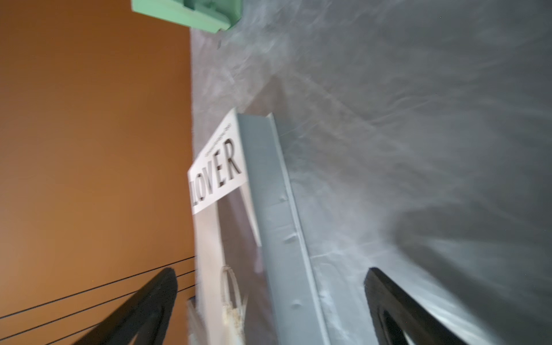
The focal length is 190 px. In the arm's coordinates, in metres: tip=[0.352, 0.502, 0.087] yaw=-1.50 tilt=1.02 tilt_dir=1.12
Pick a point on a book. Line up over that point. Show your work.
Book: pixel (256, 286)
Going straight down, the gripper lands at: (345, 243)
Offset right in the picture ≈ -0.050 m
Offset up in the picture ≈ -0.037 m
Picture right, in the arm's axes = (cos(yaw), sin(yaw)) = (cos(-1.50), sin(-1.50)) = (0.071, -0.997)
Picture up, in the arm's axes = (-sin(yaw), cos(yaw)) = (0.997, 0.071)
Move = offset right × picture right + offset up × picture up = -0.050 × (0.071, -0.997) + (-0.037) × (0.997, 0.071) = (-0.040, 0.047) m
Target = tip + move = (0.352, 0.502) + (-0.040, 0.047) = (0.312, 0.549) m
Distance to move = √((-0.040)² + 0.047²) = 0.062 m
Lined up before the move (within 0.02 m)? 0.062 ≥ 0.02, so no
